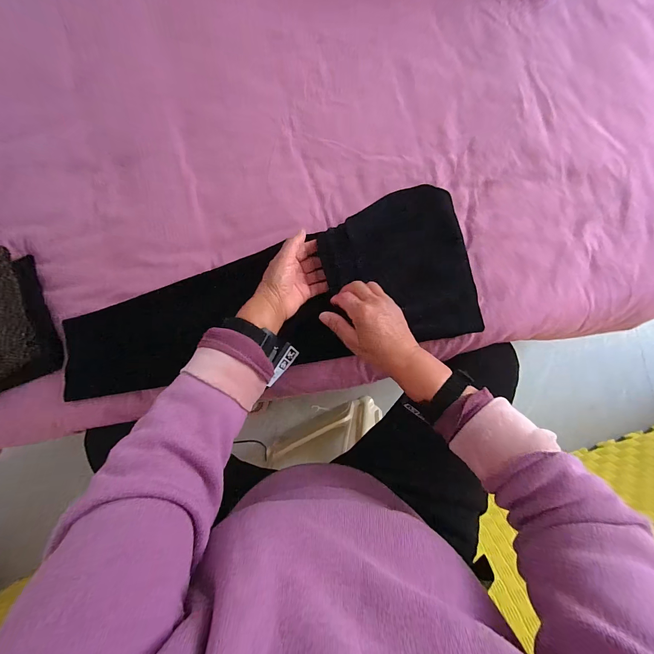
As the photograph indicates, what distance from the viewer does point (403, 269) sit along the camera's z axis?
17.25 inches

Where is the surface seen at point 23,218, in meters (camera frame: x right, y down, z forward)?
(-0.567, -0.203, 0.565)

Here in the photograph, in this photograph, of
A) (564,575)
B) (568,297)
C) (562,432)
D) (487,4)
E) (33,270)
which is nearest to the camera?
(564,575)

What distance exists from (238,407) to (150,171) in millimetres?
474

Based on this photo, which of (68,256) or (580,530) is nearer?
(580,530)

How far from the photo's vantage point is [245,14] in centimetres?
55.3

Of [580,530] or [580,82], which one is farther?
[580,82]

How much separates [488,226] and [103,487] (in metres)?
0.541

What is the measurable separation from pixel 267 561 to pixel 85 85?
833 mm

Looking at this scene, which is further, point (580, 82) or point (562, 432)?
point (562, 432)

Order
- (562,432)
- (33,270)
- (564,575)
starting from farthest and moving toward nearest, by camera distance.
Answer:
(562,432) > (33,270) > (564,575)

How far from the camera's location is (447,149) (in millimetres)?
466

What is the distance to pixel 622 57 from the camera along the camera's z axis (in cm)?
44.8

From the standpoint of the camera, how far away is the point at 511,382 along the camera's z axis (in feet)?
1.521

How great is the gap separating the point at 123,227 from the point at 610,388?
1297 mm

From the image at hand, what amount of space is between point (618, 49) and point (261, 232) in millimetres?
602

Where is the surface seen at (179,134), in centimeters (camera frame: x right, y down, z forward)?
(-26.1, -34.1, 53.5)

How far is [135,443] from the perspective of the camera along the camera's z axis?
26.0cm

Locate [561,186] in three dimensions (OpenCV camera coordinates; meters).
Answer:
(0.344, -0.207, 0.444)

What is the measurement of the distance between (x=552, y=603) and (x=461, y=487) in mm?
236

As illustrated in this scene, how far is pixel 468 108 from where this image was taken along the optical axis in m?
0.465

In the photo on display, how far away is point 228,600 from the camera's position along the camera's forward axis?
7.21 inches

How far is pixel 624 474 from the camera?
30.15 inches
